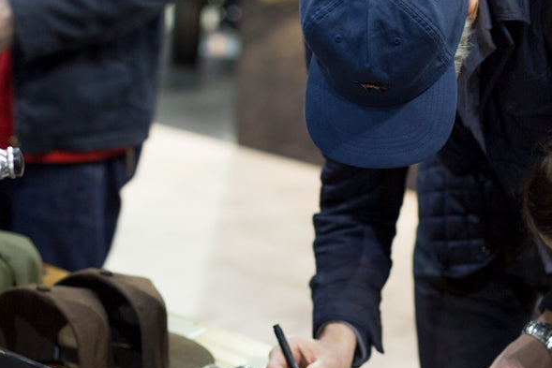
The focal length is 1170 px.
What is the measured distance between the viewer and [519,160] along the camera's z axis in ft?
5.92

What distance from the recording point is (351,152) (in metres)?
1.61

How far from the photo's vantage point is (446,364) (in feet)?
6.79

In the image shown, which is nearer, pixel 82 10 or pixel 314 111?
pixel 314 111

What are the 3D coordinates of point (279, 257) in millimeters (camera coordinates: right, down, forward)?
(16, 312, 4978)

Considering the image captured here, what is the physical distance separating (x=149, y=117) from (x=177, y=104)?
577 cm

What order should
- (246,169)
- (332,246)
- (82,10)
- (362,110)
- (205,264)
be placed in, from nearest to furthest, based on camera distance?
(362,110)
(332,246)
(82,10)
(205,264)
(246,169)

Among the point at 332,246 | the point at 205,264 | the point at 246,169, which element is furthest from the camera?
the point at 246,169

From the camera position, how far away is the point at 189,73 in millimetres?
9817

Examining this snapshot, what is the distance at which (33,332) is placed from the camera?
184 centimetres

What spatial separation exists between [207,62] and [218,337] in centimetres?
851

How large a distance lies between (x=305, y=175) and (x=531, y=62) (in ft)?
15.8

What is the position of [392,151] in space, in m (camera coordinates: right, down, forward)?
(0.16, -0.04, 1.58)

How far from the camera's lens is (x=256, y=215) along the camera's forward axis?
224 inches

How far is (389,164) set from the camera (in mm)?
1584

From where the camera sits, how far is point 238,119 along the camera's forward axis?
23.6 feet

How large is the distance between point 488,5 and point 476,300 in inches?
24.0

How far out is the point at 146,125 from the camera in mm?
2778

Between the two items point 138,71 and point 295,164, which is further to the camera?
point 295,164

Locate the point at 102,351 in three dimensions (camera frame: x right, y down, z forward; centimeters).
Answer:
(-26, 25, 176)

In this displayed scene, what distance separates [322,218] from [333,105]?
36 cm

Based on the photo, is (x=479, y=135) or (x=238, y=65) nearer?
(x=479, y=135)

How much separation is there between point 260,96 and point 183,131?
89 cm
